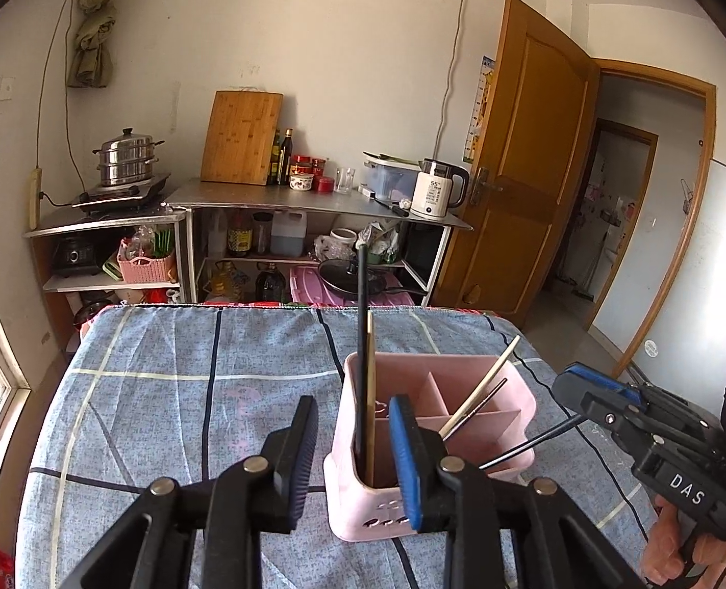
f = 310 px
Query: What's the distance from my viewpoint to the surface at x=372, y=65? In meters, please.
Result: Maybe 1.205 meters.
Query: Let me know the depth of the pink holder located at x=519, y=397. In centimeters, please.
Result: Its depth is about 22.6 centimeters.
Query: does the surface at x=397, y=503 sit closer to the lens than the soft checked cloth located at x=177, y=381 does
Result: yes
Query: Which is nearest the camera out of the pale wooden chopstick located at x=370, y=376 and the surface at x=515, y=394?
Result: The pale wooden chopstick located at x=370, y=376 sits closer.
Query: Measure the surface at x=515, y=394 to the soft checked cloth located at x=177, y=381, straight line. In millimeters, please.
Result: Straight line: 357 millimeters.
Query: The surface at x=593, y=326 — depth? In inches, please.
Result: Looks like 92.1 inches.
